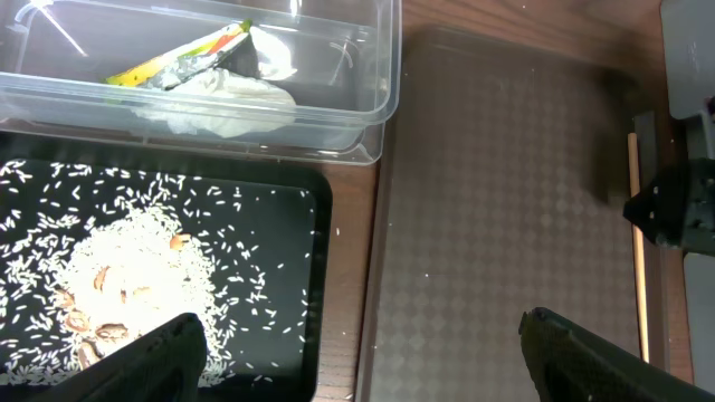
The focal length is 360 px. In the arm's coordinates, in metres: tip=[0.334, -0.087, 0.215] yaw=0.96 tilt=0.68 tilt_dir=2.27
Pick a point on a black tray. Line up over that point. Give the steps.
Black tray: pixel (284, 219)
Spot straight below the gripper: (305, 290)
Offset right in the image ≈ -0.020 m
Offset up in the image ≈ 0.060 m
Image right, in the arm's axes = (cos(yaw), sin(yaw)) = (cos(0.96), sin(0.96)) = (0.574, 0.819)
Image up, in the arm's axes = (-sin(yaw), cos(yaw)) = (-0.819, 0.574)
Move = offset right · image right + offset up · image up = -0.020 · (0.574, 0.819) + 0.060 · (-0.819, 0.574) = (-0.061, 0.018) m
Target = tip + move = (0.334, -0.087) + (-0.061, 0.018) = (0.273, -0.069) m
Distance to move = √((-0.061)² + 0.018²) = 0.064 m
Lined up already (within 0.02 m)? 0.064 ≥ 0.02, so no
